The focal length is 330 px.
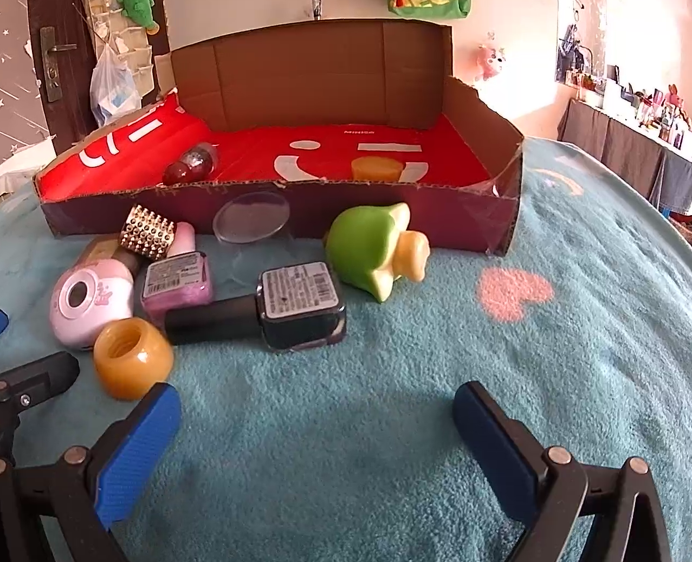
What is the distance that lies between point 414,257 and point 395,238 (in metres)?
0.01

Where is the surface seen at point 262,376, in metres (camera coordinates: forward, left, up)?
(0.123, 0.032, -0.037)

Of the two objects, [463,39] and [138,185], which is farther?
[463,39]

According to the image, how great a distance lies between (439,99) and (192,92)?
0.32 meters

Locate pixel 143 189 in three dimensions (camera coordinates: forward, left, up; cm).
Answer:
(16.7, 12.0, 5.6)

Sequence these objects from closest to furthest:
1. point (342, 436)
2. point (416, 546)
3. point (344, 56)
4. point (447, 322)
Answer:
1. point (416, 546)
2. point (342, 436)
3. point (447, 322)
4. point (344, 56)

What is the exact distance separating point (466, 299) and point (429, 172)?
0.15 metres

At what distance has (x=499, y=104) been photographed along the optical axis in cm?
121.0

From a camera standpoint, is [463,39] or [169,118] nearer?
[169,118]

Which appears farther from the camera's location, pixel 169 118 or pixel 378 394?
pixel 169 118

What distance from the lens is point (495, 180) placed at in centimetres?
14.5

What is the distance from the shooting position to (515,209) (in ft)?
0.51

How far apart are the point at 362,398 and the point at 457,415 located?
0.115ft

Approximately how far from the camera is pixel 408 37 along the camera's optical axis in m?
0.30

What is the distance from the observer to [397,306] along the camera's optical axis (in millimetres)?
152

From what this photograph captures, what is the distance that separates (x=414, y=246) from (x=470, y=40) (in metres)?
1.43

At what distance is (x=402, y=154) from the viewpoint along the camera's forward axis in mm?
307

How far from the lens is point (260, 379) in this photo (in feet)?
0.40

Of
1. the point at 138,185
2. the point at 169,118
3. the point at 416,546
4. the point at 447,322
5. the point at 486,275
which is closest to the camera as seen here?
the point at 416,546

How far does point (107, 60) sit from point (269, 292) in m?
1.21

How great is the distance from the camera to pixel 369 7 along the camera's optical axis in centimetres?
99.8

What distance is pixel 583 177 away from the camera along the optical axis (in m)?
0.31

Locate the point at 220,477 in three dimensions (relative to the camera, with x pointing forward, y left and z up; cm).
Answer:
(9.0, 4.0, -6.5)
